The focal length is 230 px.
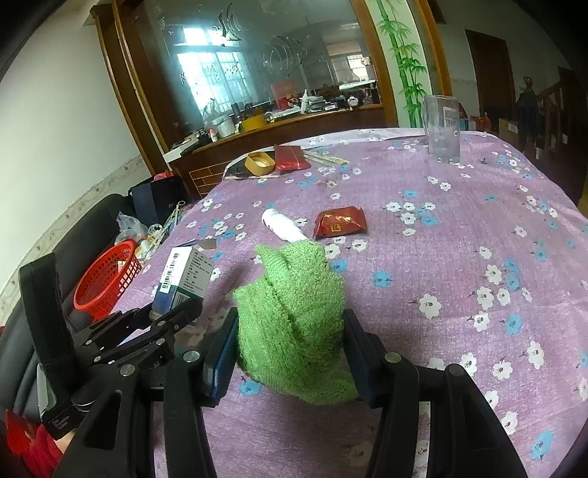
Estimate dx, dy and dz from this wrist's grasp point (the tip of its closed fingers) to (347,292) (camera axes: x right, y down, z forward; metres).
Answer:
(0.057, 0.003, 0.093)

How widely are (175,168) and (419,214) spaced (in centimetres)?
136.7

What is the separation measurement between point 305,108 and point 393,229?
2.529 ft

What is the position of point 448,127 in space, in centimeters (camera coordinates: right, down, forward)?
(34.0, -27.2, 33.7)

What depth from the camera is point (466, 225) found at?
233 mm

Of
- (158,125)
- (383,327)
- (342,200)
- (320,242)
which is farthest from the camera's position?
(158,125)

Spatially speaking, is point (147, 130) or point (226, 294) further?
point (147, 130)

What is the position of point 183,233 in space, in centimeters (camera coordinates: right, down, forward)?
(-22.3, -4.3, 43.8)

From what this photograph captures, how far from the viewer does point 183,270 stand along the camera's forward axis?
0.186 meters

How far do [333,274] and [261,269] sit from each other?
17.6 cm

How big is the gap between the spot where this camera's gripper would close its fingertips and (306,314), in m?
0.028

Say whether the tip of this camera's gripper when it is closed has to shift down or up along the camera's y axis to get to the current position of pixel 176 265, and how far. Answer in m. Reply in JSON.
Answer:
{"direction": "up", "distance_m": 0.026}

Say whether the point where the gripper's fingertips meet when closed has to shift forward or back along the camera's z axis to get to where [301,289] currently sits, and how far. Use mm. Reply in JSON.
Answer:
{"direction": "back", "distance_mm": 19}

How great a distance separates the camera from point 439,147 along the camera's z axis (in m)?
0.378

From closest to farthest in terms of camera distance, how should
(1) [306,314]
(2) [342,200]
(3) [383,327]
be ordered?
(1) [306,314]
(3) [383,327]
(2) [342,200]

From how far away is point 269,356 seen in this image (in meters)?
0.092

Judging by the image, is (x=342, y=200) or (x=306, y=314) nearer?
(x=306, y=314)

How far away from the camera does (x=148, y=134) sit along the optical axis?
119.1 centimetres

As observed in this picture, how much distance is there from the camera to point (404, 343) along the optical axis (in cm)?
16.2

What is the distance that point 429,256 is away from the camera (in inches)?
8.67

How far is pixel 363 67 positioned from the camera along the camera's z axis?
68.1 centimetres

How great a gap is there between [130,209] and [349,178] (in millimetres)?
1322

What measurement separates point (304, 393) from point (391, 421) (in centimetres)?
6.1

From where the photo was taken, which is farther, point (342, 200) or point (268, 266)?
point (342, 200)

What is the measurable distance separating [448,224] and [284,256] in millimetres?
251

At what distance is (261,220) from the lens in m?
0.388

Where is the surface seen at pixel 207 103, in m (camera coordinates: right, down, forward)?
(-0.476, -0.863, 1.023)
